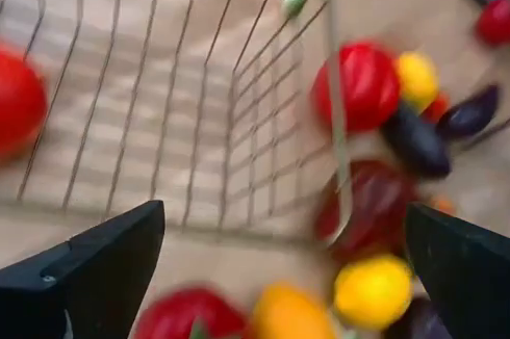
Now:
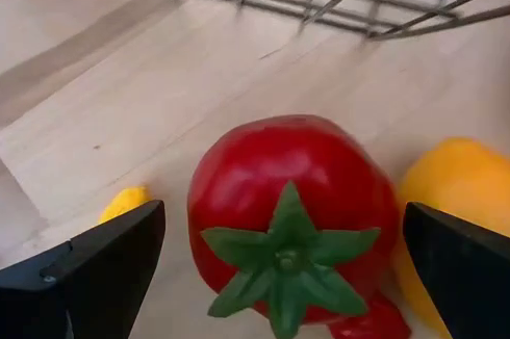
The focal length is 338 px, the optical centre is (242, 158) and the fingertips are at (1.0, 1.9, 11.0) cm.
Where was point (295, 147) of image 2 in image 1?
[197, 301]
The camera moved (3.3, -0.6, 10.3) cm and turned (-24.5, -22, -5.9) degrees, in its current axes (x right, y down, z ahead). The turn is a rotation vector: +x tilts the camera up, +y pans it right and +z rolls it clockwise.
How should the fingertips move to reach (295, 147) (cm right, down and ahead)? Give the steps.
Match in image 1: (197, 301)
Lens distortion: small, but the shift is too small to rely on once the turn is undone
Depth by eye ≈ 9.0 cm
Right of the camera = (x - centre x) × depth / focal length = (295 - 242) × 9.0 / 338 = 1.4 cm
Down from the camera = (y - centre y) × depth / focal length = (147 - 158) × 9.0 / 338 = -0.3 cm
From the fingertips = (right, down, depth) - fingertips = (1.4, -0.3, 9.0) - (1.0, 1.9, 11.0) = (0.4, -2.2, -2.0) cm
Would closing now pinch that exact spot? no
